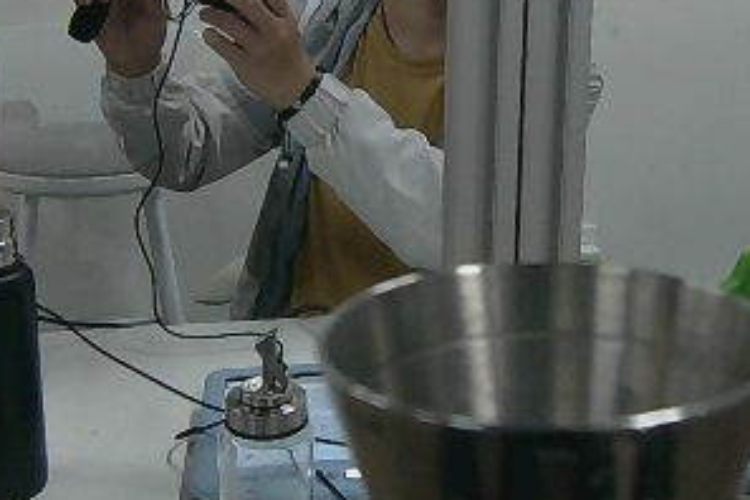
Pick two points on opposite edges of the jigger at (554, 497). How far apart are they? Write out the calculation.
Actual size ~ 4.7 cm
Edges: (369, 497), (733, 497)
Apparent size = 733 - 369 = 364 px
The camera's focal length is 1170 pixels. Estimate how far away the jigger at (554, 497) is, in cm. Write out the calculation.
Depth = focal length * actual size / apparent size = 1170 * 4.7 / 364 = 15.1 cm
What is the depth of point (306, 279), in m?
1.587
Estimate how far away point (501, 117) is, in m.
0.524
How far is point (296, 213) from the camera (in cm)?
158.2
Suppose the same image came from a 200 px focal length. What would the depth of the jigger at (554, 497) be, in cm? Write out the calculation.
Depth = focal length * actual size / apparent size = 200 * 4.7 / 364 = 2.6 cm
